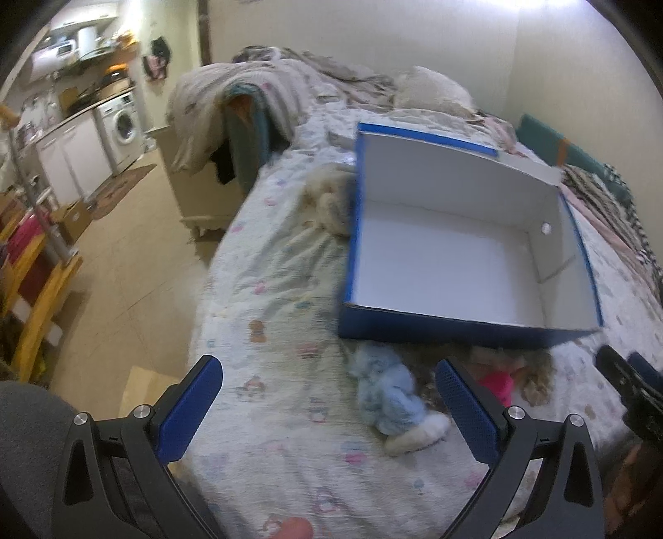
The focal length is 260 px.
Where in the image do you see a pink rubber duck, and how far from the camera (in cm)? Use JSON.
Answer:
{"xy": [495, 382], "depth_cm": 22.9}

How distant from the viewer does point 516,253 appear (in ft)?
1.141

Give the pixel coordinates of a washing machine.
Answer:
(122,125)

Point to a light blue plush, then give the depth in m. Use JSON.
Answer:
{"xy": [390, 398], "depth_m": 0.189}

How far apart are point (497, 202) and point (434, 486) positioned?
398 millimetres

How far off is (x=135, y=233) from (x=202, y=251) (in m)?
0.585

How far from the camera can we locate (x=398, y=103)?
0.980 meters

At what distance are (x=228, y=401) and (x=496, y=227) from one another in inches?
18.62

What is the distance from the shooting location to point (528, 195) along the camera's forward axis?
297 millimetres

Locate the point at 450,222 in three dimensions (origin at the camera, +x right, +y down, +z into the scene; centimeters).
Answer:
(19.6, -9.5, 37.1)

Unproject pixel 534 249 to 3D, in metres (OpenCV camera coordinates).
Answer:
(0.363, -0.058, 0.341)

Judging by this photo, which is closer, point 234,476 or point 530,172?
point 234,476

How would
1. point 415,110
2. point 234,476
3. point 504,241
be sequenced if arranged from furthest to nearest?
point 415,110
point 504,241
point 234,476

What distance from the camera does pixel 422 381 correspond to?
253 millimetres

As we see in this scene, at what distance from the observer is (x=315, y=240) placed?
1.270 feet

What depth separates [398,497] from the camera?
170 mm

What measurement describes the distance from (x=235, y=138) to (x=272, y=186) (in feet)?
0.677

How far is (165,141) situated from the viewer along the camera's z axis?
67.2 cm

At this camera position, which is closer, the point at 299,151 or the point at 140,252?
the point at 299,151

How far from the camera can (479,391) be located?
0.075 metres
